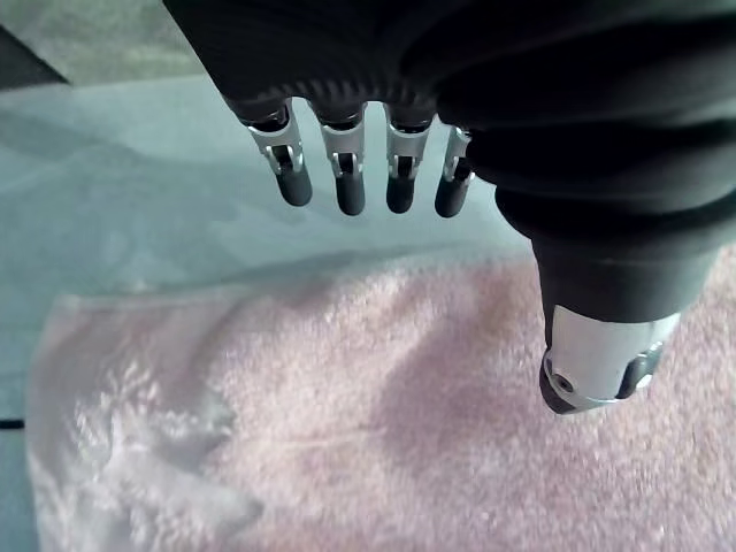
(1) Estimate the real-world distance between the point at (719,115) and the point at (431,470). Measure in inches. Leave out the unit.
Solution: 6.5
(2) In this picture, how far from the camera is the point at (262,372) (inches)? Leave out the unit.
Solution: 7.4
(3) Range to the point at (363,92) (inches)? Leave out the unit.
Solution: 3.0
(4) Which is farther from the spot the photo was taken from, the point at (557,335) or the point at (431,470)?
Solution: point at (431,470)
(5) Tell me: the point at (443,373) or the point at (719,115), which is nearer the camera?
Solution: point at (719,115)
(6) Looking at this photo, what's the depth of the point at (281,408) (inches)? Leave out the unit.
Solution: 7.3
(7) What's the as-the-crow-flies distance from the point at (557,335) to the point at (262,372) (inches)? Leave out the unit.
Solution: 6.0
